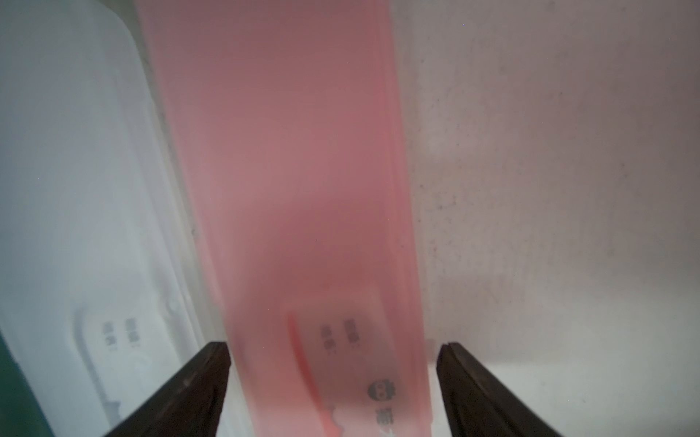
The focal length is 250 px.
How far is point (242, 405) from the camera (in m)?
0.12
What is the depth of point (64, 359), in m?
0.12
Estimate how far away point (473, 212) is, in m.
0.10
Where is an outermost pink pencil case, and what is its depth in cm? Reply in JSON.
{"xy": [275, 75], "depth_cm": 9.4}
